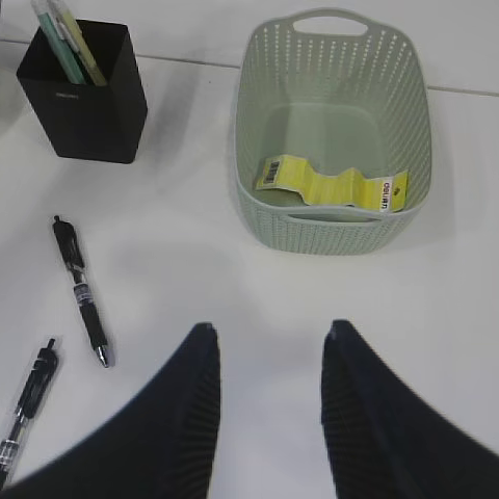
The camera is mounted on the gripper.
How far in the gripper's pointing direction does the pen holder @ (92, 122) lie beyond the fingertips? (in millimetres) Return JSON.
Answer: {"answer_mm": 346}
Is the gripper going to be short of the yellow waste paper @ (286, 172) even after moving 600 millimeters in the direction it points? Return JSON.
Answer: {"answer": false}
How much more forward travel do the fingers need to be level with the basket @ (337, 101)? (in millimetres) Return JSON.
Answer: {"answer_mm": 436}
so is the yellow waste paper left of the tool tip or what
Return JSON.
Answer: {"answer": false}
